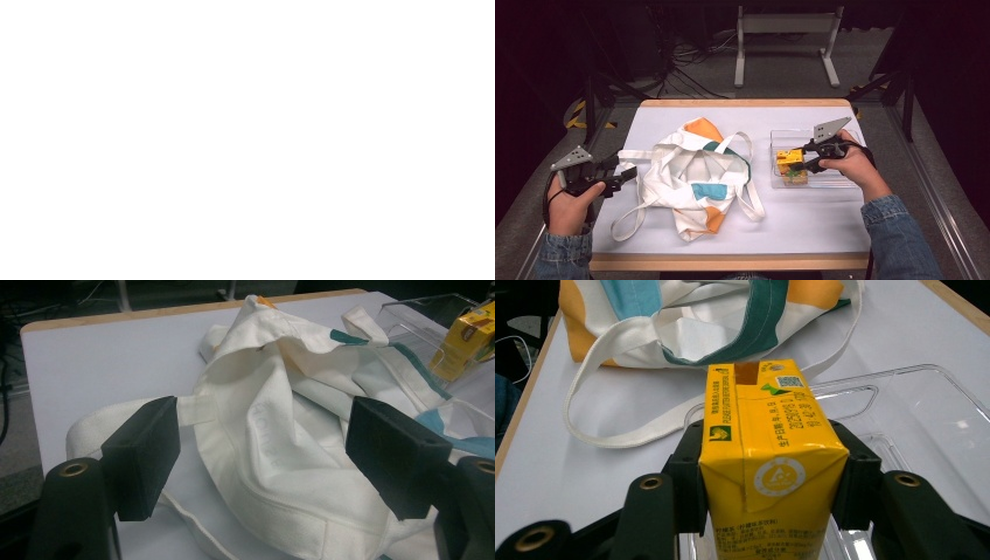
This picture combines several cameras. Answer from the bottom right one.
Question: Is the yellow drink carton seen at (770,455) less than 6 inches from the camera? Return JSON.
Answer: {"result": true}

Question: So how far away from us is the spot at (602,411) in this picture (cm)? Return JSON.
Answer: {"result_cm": 24.5}

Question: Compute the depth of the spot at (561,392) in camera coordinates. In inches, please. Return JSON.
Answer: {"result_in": 10.3}

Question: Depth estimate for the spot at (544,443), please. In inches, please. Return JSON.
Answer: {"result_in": 8.9}

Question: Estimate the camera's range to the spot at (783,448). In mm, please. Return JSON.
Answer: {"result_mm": 66}

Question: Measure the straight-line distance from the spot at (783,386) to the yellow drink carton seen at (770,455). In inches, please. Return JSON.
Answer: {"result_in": 1.3}

